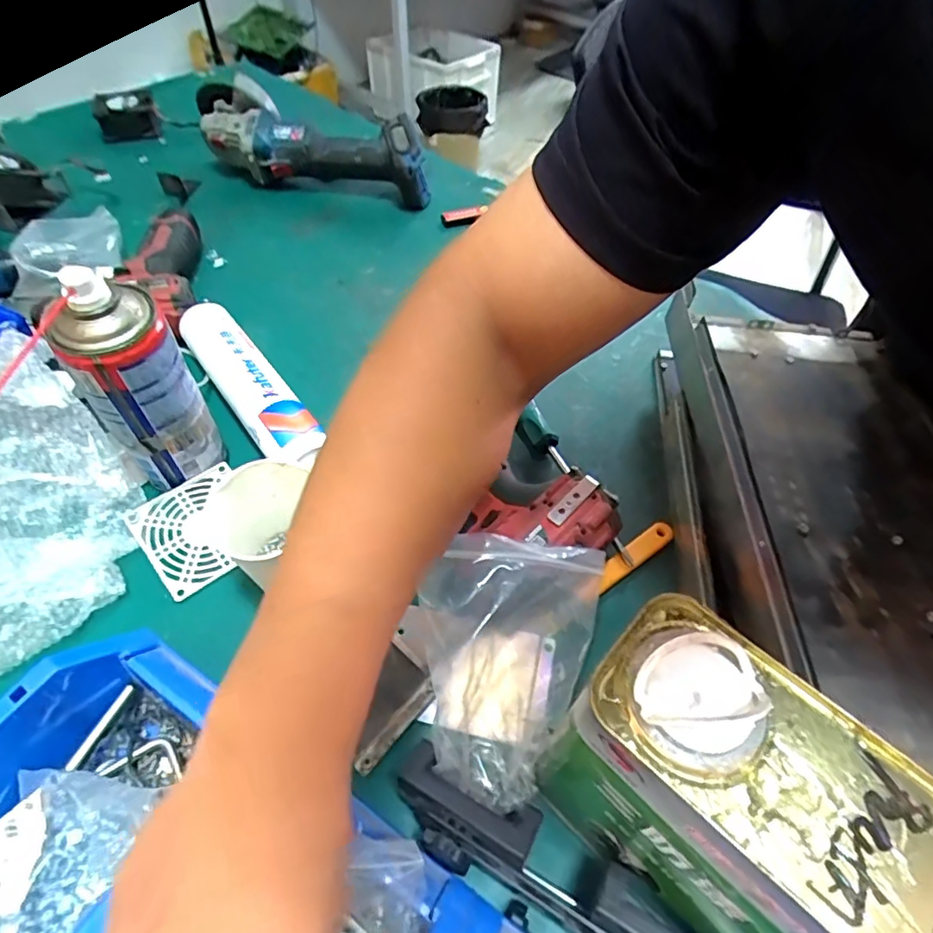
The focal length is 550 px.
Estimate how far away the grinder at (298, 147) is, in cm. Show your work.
Opposite edges: (200, 116), (424, 175)
Actual span ~ 29.4 cm
Span in pixels = sqrt((424 - 200)**2 + (175 - 116)**2) = 232 px
Depth = focal length * actual span / span in pixels = 550 * 29.4 / 232 = 69.7 cm
